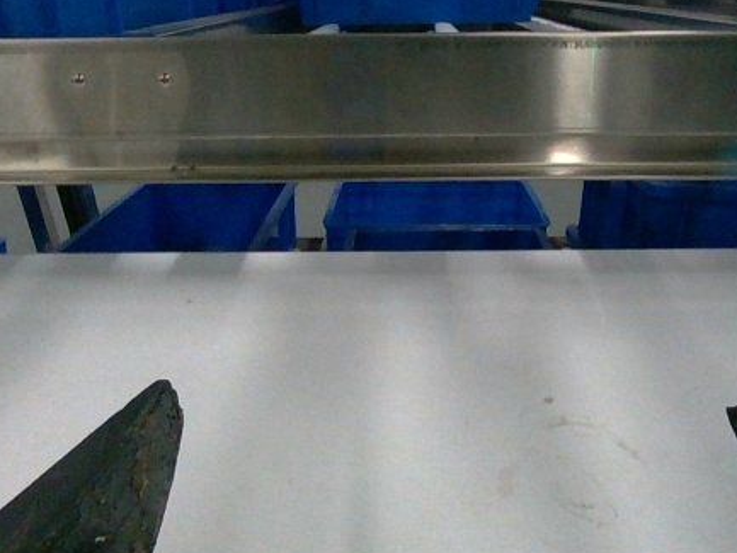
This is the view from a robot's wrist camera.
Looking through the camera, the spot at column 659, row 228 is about 0.820 m away.
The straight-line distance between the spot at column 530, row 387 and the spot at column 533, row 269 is 0.138 m.
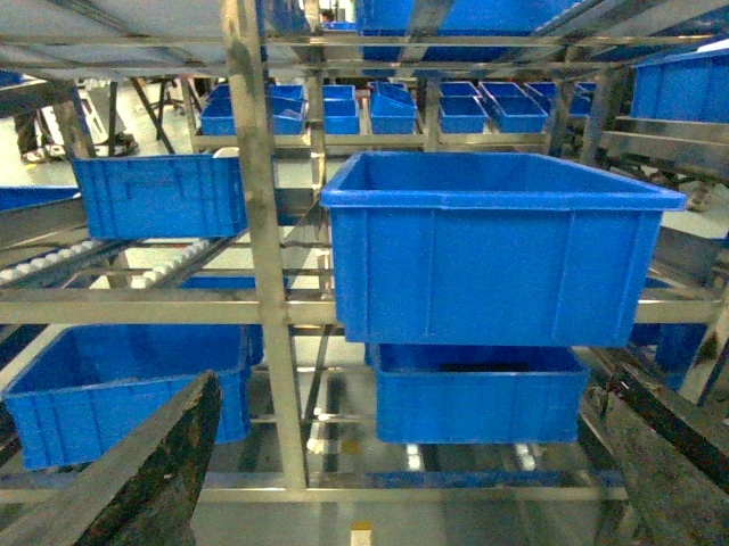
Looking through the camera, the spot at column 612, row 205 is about 0.438 m away.
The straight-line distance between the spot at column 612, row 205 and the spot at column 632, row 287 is 0.096 m.
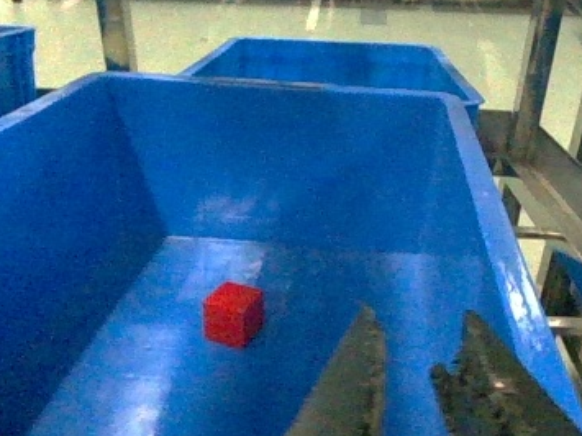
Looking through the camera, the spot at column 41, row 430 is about 0.454 m away.
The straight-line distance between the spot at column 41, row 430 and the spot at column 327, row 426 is 0.430 m.
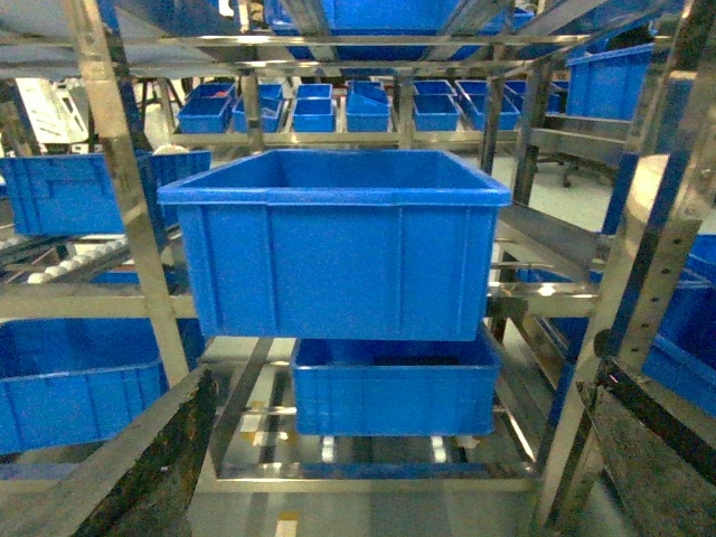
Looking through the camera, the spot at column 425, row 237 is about 0.450 m away.
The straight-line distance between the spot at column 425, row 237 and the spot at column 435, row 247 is 0.015 m.
